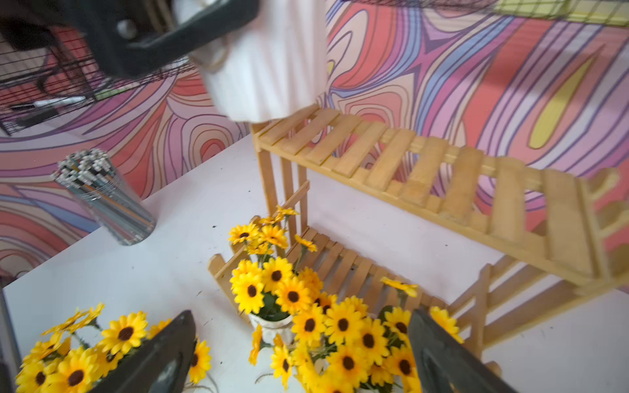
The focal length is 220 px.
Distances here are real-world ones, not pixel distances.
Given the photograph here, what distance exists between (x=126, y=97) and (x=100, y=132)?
9.6 centimetres

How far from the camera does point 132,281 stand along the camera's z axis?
436mm

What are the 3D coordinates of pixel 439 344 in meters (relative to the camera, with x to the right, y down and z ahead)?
(0.048, 0.049, 0.078)

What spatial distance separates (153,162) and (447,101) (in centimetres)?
75.2

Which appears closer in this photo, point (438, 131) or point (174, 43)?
point (174, 43)

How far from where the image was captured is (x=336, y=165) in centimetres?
21.1

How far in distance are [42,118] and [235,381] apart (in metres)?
0.493

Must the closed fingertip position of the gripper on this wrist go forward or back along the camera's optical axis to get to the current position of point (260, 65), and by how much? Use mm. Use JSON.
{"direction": "forward", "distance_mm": 27}

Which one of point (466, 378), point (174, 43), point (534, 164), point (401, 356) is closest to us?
point (466, 378)

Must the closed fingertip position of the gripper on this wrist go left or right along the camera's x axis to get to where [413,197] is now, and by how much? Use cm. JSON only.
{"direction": "right", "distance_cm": 8.9}

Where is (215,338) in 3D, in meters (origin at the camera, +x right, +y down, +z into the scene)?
(-0.147, 0.220, 0.365)

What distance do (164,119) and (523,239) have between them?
738 millimetres

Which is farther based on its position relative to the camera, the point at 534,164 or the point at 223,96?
the point at 534,164

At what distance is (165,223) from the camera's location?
53.4 cm

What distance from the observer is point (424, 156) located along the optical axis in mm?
215

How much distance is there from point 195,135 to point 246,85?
2.141 ft

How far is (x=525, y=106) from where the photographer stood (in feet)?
1.275

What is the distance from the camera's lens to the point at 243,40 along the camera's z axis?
0.114 m

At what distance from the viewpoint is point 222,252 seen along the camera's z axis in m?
0.476

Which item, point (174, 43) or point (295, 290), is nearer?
point (174, 43)

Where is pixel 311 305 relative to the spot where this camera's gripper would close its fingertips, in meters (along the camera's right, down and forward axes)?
(0.008, 0.058, 0.140)

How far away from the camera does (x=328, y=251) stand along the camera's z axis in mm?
459

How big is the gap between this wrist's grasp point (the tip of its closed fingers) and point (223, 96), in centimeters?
12.9

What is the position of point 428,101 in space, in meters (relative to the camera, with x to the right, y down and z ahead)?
(0.272, -0.191, 0.478)

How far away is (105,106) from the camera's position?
500 millimetres

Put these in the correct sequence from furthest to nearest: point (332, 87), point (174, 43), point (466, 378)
point (332, 87) > point (174, 43) > point (466, 378)

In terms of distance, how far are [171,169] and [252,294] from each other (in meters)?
0.593
